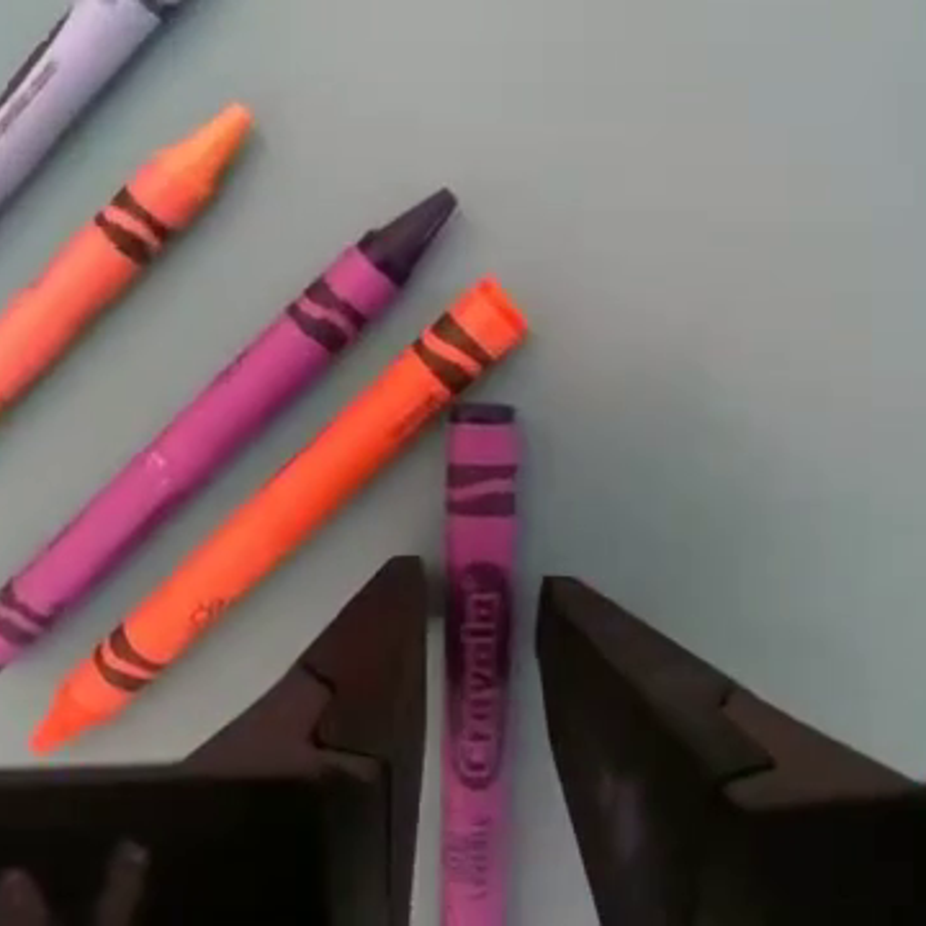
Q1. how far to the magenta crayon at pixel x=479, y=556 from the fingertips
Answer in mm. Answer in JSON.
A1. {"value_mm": 15}

